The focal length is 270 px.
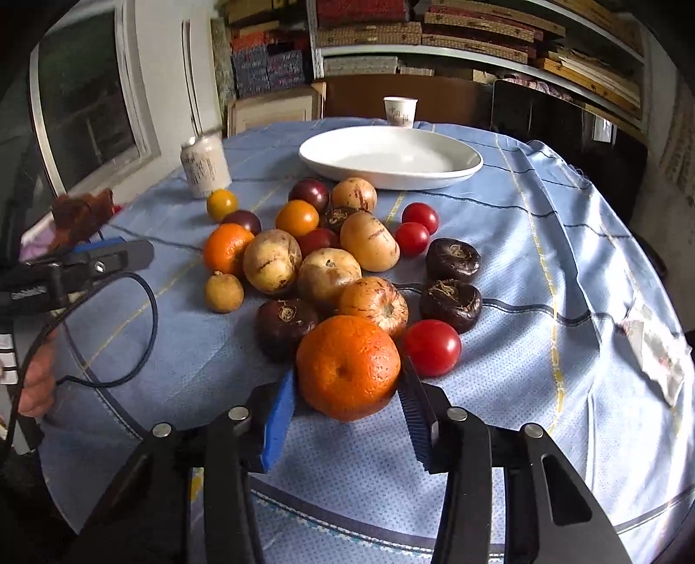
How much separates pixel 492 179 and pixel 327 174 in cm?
24.2

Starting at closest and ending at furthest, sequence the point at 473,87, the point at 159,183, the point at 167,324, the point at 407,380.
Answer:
1. the point at 407,380
2. the point at 167,324
3. the point at 159,183
4. the point at 473,87

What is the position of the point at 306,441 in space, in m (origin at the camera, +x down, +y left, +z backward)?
(0.067, 0.020, -0.109)

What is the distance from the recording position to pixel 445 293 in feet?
0.516

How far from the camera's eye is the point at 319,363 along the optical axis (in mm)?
104

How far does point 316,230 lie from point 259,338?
9.5 cm

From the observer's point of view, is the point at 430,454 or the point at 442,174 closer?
the point at 430,454

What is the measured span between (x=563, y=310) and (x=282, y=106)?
1571 millimetres

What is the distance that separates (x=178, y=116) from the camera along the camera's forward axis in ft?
3.323

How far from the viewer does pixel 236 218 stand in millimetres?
211

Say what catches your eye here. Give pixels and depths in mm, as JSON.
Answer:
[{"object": "mandarin", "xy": [347, 367], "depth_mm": 101}]

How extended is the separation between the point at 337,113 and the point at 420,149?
1.098 metres

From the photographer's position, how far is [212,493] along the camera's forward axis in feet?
0.136

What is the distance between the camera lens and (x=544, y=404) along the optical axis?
11.2 cm

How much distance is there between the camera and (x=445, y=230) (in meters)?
0.236

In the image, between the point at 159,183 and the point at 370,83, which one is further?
the point at 370,83

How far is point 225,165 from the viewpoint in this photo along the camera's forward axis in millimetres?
323

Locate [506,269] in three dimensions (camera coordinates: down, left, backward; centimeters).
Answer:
(-2.2, -13.0, -19.5)
